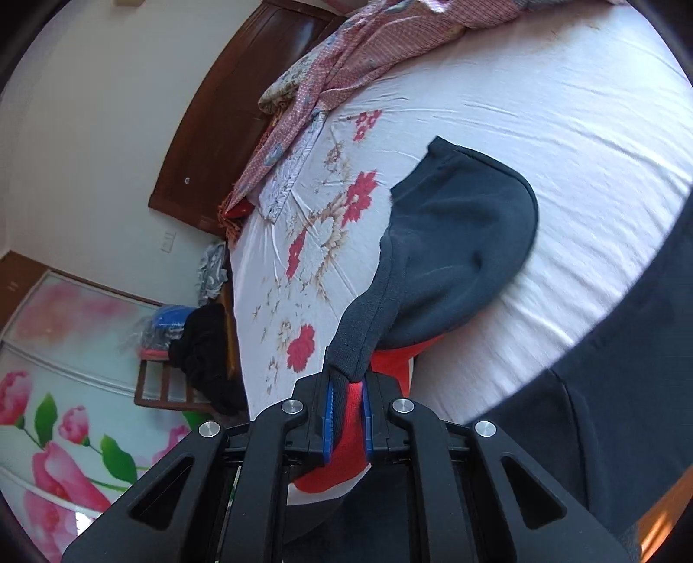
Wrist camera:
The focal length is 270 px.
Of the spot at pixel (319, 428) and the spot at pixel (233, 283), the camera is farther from the spot at pixel (233, 283).
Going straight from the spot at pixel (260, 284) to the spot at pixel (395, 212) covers 56.3cm.
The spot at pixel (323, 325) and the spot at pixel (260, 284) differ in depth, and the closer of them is the spot at pixel (323, 325).
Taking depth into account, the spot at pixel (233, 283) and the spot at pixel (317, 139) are 69.0cm apart.
